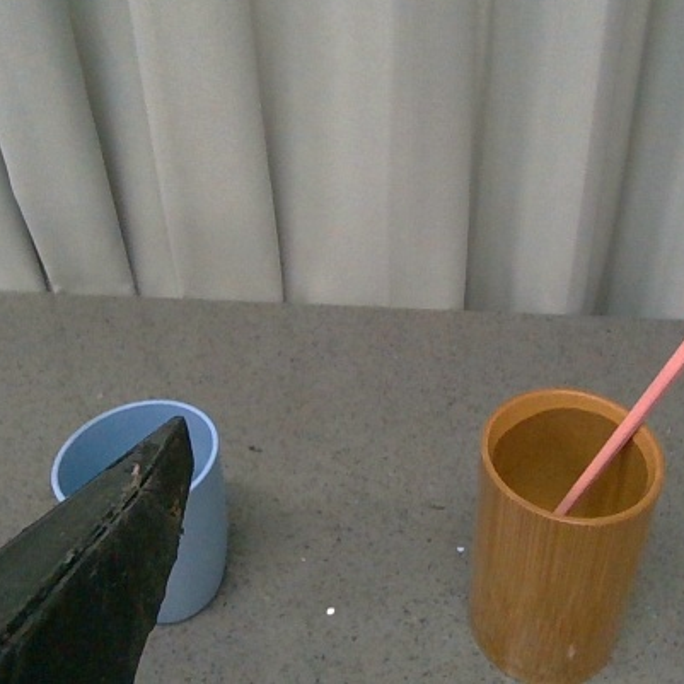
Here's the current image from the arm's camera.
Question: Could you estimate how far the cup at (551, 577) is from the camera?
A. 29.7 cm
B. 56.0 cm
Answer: A

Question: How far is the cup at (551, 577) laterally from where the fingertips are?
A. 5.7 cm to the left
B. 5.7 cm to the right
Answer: B

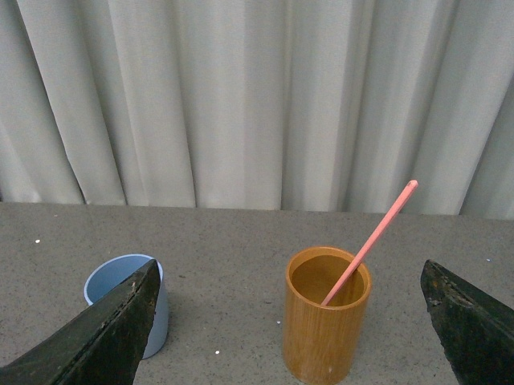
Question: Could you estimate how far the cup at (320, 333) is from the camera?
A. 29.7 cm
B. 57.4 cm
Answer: A

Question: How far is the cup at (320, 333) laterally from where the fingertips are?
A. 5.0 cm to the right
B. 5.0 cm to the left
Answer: A

